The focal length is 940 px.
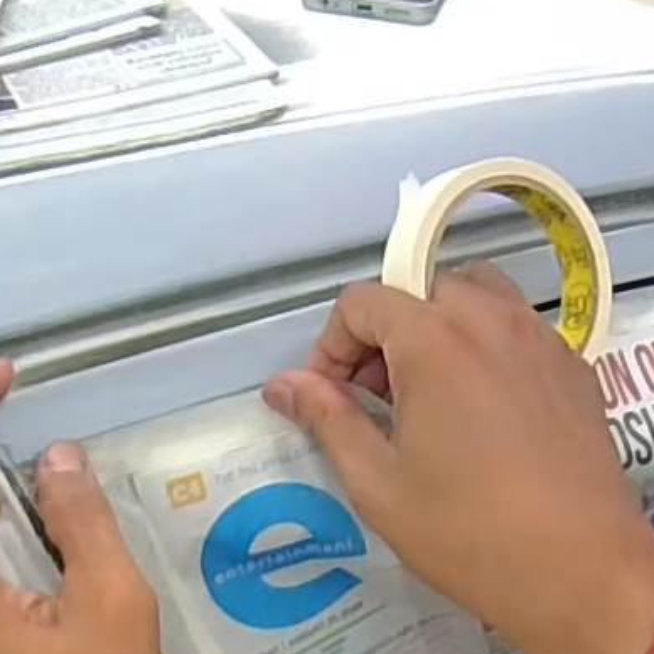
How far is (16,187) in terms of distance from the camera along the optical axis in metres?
0.389

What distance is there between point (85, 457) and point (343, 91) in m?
0.223

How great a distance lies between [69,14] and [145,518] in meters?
0.296

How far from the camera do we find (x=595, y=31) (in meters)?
0.522

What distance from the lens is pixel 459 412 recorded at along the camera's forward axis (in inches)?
11.16

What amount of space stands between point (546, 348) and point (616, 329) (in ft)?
0.401

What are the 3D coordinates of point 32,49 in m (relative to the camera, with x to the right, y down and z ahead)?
(-0.148, -0.140, 0.475)

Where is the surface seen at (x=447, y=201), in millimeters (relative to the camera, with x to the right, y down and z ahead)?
(43, -45, 337)

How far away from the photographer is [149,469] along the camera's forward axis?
0.347m

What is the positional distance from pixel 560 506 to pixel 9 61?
1.139 ft

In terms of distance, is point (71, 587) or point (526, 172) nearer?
point (71, 587)

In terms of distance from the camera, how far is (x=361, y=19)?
1.702 ft

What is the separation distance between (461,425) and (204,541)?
122 millimetres

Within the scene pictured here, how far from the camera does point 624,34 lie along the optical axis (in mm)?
524

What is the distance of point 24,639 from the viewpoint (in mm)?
281

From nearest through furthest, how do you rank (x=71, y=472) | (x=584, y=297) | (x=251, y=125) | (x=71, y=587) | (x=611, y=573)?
(x=611, y=573), (x=71, y=587), (x=71, y=472), (x=584, y=297), (x=251, y=125)

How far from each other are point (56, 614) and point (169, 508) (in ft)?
0.214

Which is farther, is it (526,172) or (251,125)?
(251,125)

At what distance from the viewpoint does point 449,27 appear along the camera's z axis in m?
0.519

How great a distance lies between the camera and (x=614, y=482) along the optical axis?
29.1 cm

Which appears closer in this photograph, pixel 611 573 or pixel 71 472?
pixel 611 573

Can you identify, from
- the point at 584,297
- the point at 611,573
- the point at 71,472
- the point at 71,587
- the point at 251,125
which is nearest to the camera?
the point at 611,573

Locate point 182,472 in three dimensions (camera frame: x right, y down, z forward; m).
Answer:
(-0.054, 0.055, 0.350)
